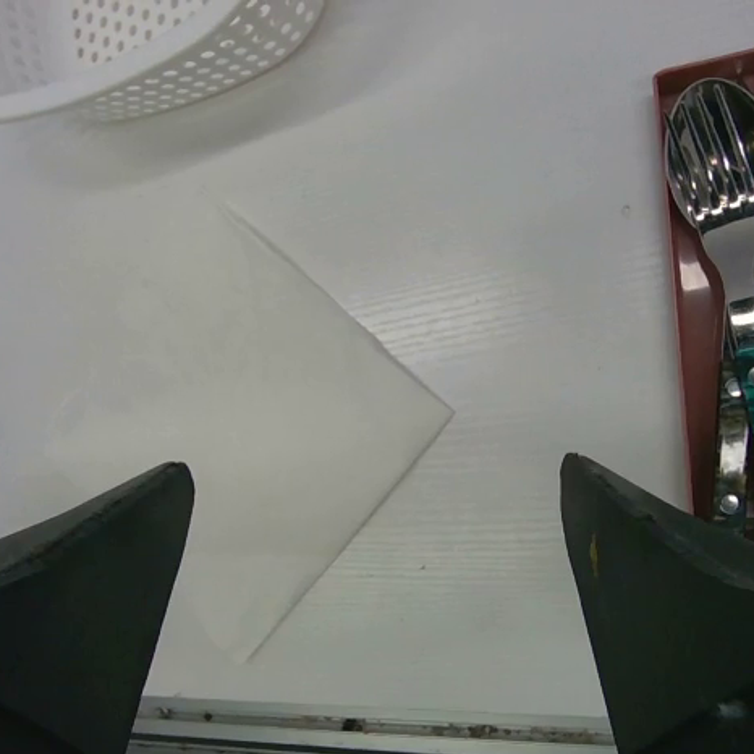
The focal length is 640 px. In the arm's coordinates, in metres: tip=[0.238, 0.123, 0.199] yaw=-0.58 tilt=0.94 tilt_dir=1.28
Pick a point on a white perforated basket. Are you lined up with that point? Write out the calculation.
White perforated basket: at (2, 60)
Spot straight below the gripper: (520, 432)
Gap right in the image ~ -0.283 m
Gap up in the image ~ 0.215 m
Image right, in the arm's axes = (cos(yaw), sin(yaw)) = (cos(-0.58), sin(-0.58)) = (0.836, -0.548)
Image up, in the arm's axes = (-sin(yaw), cos(yaw)) = (0.548, 0.836)
Move = gap right * image right + gap up * image up = -0.283 * (0.836, -0.548) + 0.215 * (0.548, 0.836) = (-0.119, 0.335) m
Target = tip + move = (0.238, 0.123) + (-0.119, 0.335) = (0.119, 0.458) m
Distance to move = sqrt((-0.119)**2 + 0.335**2) = 0.356 m
Lined up (within 0.02 m)? 0.356 >= 0.02, so no
